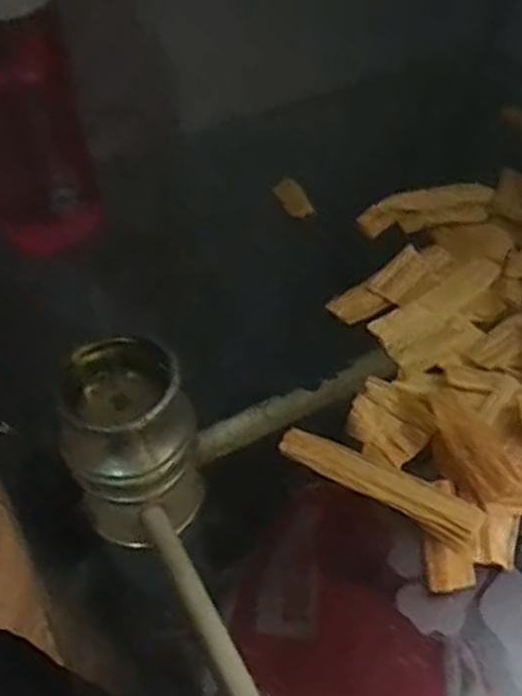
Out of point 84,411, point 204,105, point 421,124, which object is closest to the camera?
point 84,411

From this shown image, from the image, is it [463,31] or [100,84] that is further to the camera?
[463,31]

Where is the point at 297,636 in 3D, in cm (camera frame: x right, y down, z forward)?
(2.8, 22.2, 55.5)

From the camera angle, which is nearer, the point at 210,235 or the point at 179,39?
the point at 179,39

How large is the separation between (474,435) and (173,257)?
1.071ft

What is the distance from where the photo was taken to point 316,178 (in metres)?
0.642

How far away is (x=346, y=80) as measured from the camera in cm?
61.6

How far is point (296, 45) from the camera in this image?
58.8 cm

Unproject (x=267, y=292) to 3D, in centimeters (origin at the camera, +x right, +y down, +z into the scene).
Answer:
(0.6, -4.9, 66.7)

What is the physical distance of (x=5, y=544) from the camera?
1.423ft

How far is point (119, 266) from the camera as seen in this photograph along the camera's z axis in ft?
1.877

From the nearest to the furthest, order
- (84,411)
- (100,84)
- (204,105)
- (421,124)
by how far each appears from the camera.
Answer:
1. (84,411)
2. (100,84)
3. (204,105)
4. (421,124)

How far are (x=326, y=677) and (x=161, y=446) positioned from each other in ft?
0.798

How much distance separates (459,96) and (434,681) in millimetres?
472

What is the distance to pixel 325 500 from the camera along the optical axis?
591 millimetres

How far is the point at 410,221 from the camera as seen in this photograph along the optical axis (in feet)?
1.559

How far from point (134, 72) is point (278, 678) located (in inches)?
17.69

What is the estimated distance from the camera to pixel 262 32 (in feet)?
1.867

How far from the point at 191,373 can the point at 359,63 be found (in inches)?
11.74

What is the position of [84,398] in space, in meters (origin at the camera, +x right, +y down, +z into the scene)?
(-0.105, 0.030, 0.438)

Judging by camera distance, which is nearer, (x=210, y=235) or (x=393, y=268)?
(x=393, y=268)

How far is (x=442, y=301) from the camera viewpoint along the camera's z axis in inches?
16.75

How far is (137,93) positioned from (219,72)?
0.264 ft
